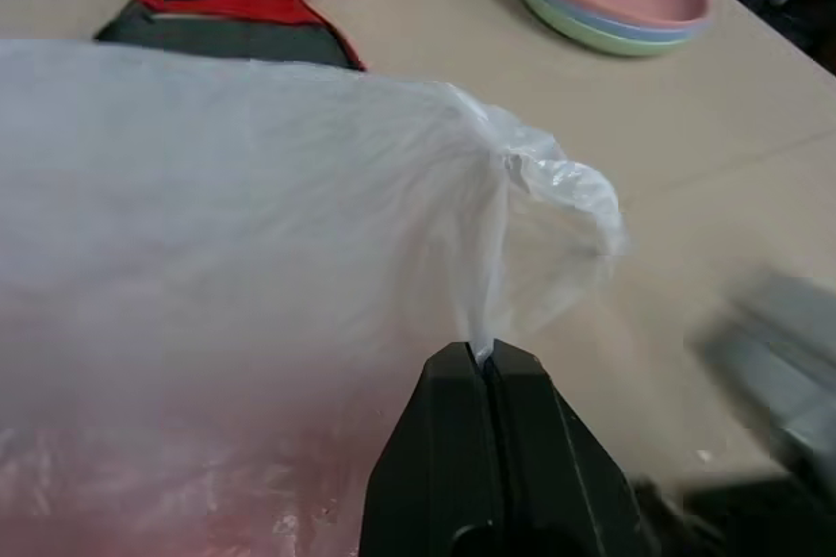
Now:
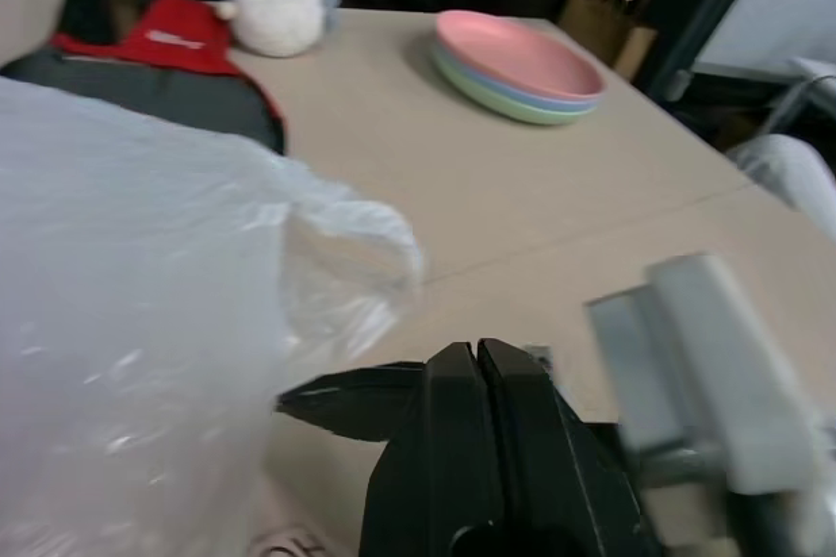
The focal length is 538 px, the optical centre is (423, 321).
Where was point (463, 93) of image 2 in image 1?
[548, 26]
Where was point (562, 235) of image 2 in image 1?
[654, 186]
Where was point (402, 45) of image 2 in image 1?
out of view
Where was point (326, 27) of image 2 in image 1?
out of view
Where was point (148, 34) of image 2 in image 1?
out of view
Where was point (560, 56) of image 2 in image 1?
out of view
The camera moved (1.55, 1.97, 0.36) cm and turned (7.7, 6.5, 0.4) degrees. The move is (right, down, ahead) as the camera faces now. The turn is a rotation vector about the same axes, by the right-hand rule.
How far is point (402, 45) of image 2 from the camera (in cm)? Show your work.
Match in image 1: out of view, so can't triangulate
Estimated depth ≈ 53.6 cm
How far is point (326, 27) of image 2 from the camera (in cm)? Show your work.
Match in image 1: out of view, so can't triangulate
Estimated depth ≈ 48.4 cm
